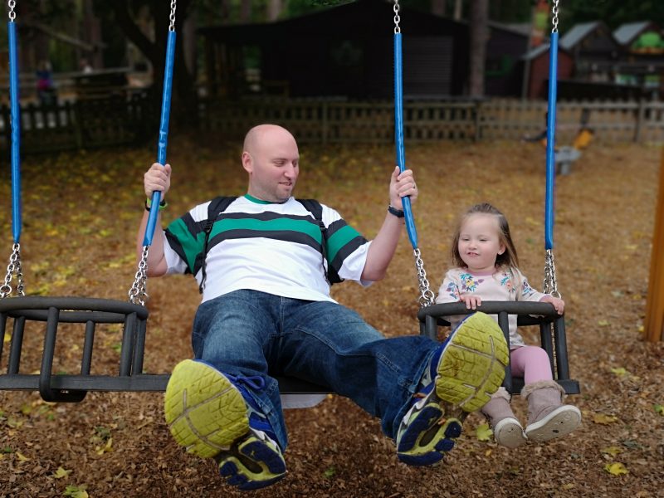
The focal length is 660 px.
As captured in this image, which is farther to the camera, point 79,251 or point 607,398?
point 79,251

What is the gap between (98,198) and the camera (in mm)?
8422

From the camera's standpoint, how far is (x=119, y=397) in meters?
3.76

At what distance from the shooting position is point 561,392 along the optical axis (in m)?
2.32

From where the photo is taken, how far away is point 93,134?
1185cm

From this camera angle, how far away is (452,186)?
29.9ft

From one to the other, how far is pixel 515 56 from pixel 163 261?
25766 millimetres

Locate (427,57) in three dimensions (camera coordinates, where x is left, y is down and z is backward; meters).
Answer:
(-2.84, -5.72, -19.69)

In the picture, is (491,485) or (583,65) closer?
(491,485)

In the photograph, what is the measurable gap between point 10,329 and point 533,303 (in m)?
3.73

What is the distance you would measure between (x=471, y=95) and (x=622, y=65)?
695 inches

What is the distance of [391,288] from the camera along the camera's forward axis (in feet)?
17.1

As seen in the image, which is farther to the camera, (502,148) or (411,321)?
(502,148)

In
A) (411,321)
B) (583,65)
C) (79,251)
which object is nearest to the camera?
(411,321)

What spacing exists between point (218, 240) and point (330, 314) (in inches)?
22.5

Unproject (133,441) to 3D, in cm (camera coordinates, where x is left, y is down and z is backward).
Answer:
(101, 98, -336)

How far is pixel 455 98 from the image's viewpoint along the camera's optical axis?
45.6ft

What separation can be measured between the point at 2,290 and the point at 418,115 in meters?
12.7

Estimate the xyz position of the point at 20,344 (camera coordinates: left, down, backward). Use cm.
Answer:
(118, 36, -250)

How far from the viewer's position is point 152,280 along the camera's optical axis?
18.2 feet

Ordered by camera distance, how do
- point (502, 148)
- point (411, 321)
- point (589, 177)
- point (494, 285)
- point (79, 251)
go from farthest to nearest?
point (502, 148) → point (589, 177) → point (79, 251) → point (411, 321) → point (494, 285)

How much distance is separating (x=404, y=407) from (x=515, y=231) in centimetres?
528

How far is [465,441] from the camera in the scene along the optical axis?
337 cm
